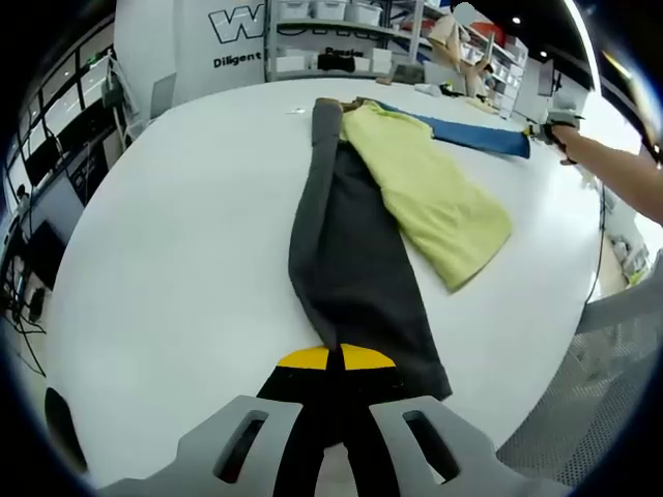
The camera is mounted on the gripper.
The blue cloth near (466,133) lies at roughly 377 millimeters from the camera.
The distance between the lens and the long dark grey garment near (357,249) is 169 millimeters.
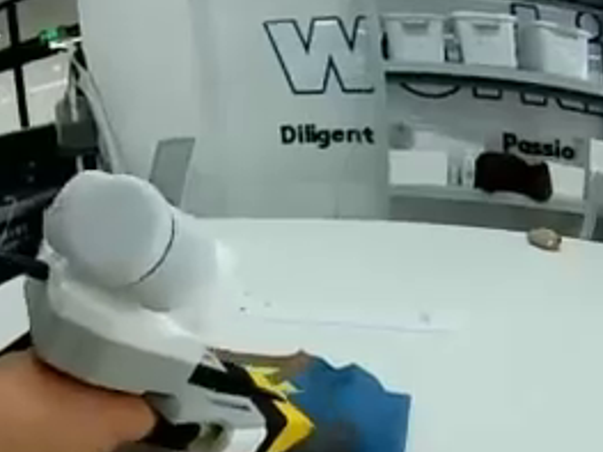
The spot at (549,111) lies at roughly 2510 millimeters from the camera.
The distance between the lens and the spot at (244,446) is 213 millimeters.
